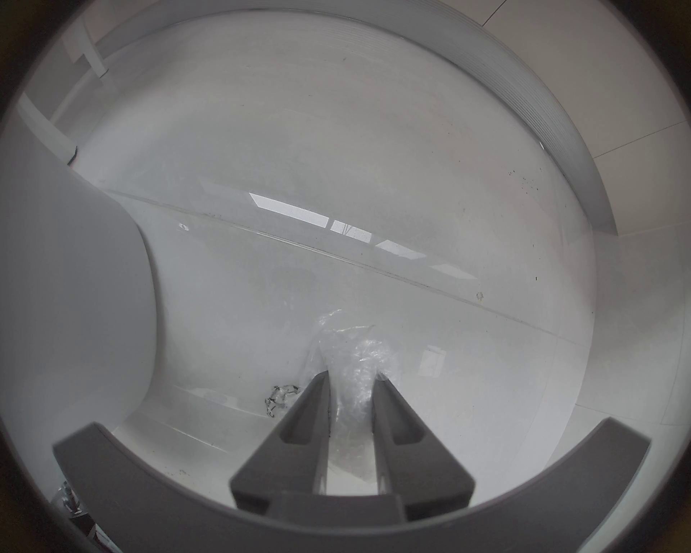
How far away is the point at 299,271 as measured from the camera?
0.401 ft

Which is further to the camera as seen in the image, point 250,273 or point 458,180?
point 458,180

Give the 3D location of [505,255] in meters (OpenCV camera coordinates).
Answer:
(0.182, -0.024, 0.171)

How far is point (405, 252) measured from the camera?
140 mm

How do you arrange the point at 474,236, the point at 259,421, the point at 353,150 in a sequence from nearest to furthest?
the point at 259,421 → the point at 353,150 → the point at 474,236

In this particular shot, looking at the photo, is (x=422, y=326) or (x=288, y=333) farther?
(x=422, y=326)

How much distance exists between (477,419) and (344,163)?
29.1 cm

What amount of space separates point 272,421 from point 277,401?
0.018 m

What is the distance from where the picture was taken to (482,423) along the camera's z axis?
15.2 cm

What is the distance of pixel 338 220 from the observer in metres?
0.130

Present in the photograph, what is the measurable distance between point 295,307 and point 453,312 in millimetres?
130

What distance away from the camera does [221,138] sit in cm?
11.3

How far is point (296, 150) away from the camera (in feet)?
0.416

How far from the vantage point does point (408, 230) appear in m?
0.143

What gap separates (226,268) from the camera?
0.365 ft

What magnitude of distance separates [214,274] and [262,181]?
0.074m

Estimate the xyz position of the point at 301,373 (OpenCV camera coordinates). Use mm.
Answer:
(-29, 64, 115)

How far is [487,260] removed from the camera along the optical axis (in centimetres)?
16.2

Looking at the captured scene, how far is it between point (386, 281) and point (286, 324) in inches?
3.00

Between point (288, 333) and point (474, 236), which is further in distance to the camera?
point (474, 236)

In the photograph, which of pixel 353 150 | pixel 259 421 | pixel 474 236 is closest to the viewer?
pixel 259 421

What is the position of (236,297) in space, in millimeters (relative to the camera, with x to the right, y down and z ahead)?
(-71, 14, 111)

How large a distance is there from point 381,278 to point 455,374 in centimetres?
11.6
